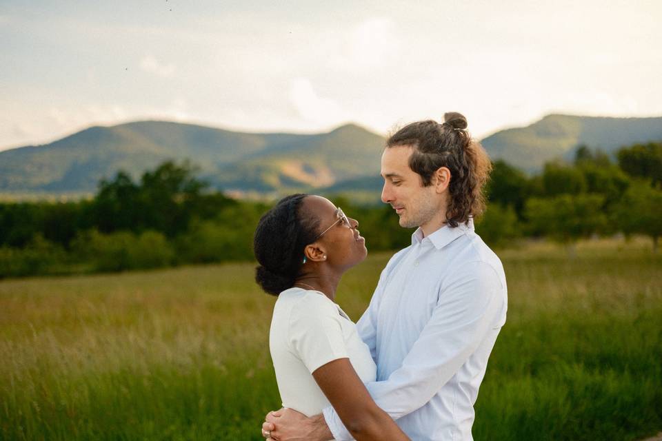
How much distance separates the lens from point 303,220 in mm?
2238

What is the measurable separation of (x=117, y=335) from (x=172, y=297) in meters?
10.8

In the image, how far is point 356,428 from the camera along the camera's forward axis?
81.0 inches

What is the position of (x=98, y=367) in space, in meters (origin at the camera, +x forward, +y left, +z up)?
(5.81, 2.11, -1.34)

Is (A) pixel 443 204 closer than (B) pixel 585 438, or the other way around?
(A) pixel 443 204

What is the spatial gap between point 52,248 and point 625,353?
159 ft

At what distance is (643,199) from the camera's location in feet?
55.7

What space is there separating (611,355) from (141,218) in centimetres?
6785

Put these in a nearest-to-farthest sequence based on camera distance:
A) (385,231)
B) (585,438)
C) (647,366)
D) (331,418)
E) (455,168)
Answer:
1. (331,418)
2. (455,168)
3. (585,438)
4. (647,366)
5. (385,231)

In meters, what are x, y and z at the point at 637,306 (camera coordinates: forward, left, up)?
(8.09, -3.88, -1.09)

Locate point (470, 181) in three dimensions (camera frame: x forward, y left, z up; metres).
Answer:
(2.58, -0.56, 0.16)

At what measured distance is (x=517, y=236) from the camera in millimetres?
37188

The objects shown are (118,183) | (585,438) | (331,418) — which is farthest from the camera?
(118,183)

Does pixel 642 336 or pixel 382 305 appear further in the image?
pixel 642 336

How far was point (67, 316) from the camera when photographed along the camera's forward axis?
363 inches

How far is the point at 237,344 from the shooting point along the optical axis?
7152 mm

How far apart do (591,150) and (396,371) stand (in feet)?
156

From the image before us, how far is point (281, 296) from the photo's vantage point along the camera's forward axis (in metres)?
2.24

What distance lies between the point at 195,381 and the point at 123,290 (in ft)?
58.6

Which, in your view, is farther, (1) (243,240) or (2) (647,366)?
(1) (243,240)

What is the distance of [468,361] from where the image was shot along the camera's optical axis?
7.60 ft

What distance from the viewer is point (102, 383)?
5336 mm

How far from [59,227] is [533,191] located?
40759mm
